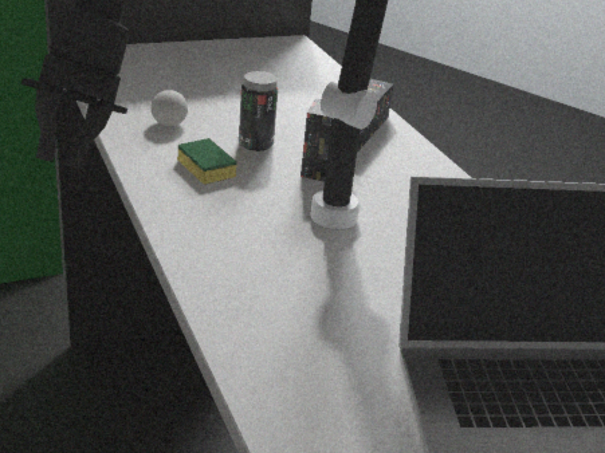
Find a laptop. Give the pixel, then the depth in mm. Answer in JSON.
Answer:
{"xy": [550, 347], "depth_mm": 1041}

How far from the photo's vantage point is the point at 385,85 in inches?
62.50

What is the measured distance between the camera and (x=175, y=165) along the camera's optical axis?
1385 mm

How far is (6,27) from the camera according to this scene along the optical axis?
6.773ft

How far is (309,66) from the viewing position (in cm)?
183.2

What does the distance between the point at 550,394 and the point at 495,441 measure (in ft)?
0.372

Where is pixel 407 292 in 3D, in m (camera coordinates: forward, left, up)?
(1.006, -0.129, -0.081)

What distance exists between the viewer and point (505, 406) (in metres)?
0.944

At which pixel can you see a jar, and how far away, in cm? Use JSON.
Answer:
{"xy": [258, 110], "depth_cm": 140.8}

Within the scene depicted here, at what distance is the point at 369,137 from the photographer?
5.041 feet

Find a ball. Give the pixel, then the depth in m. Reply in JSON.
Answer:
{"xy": [169, 109], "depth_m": 1.463}

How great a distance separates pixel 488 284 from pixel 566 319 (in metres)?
0.116

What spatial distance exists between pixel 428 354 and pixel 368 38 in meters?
0.437

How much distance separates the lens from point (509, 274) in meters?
1.016

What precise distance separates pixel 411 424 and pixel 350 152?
435mm

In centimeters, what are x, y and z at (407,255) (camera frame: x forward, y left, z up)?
(99.7, -12.8, -3.5)

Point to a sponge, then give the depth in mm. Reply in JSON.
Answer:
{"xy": [207, 161], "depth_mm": 1342}

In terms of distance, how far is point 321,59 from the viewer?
1875 millimetres
